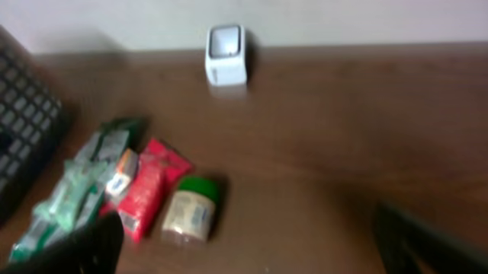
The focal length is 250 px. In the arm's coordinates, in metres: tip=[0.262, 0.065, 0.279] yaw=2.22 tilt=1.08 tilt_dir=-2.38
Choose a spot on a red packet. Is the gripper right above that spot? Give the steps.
Red packet: at (163, 166)
Where the gripper would land: below the image
Gap right in the image ≈ -0.190 m
Gap up in the image ≈ 0.182 m
Image right, in the arm's axes = (cos(yaw), sin(yaw)) = (cos(2.22), sin(2.22)) = (-0.605, 0.797)
Image up, in the arm's axes = (-sin(yaw), cos(yaw)) = (-0.797, -0.605)
Move = gap right × image right + gap up × image up = -0.190 × (-0.605, 0.797) + 0.182 × (-0.797, -0.605) = (-0.030, -0.262) m
Goal = tip + move = (0.262, 0.065) + (-0.030, -0.262) = (0.232, -0.197) m
Distance to move = √((-0.030)² + (-0.262)²) = 0.264 m
Lined up (within 0.02 m)? 0.264 ≥ 0.02, so no
